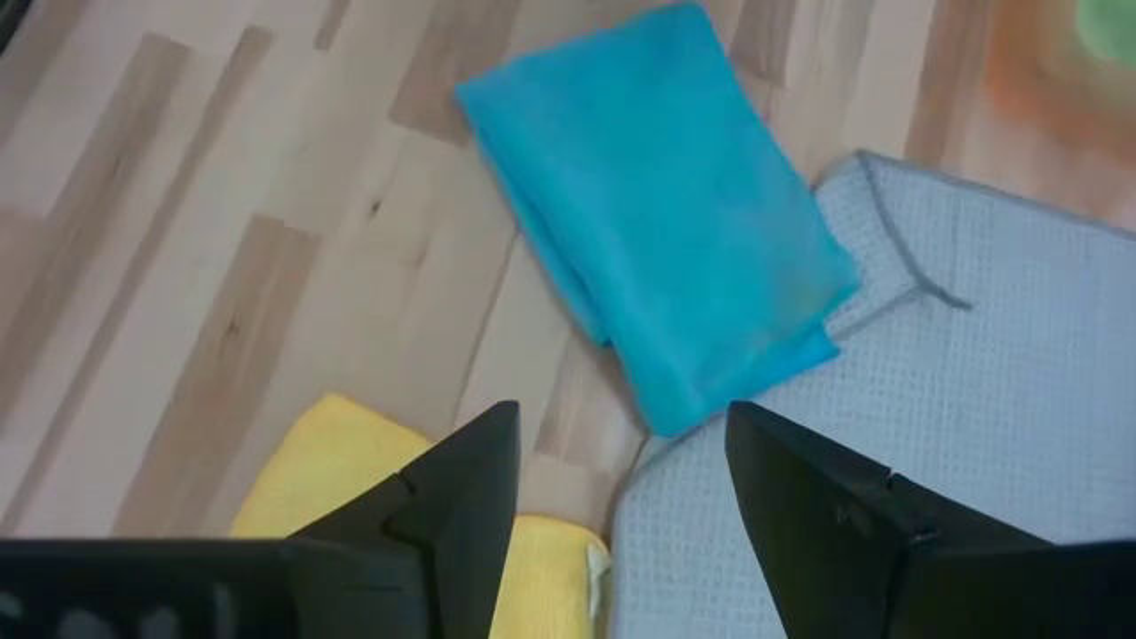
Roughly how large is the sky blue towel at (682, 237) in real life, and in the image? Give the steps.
Physical size: about 22.9 cm
Opposite edges: (569, 43), (769, 385)
Size in pixels = sqrt((769 - 569)^2 + (385 - 43)^2) = 396 px
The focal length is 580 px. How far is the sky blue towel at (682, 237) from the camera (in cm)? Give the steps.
Depth = focal length * physical size / size in pixels = 580 * 22.9 / 396 = 33.5 cm
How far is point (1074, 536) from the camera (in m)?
0.348
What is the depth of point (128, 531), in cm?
26.4
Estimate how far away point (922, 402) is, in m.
0.345
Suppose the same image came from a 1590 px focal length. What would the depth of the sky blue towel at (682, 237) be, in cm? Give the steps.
Depth = focal length * physical size / size in pixels = 1590 * 22.9 / 396 = 91.9 cm
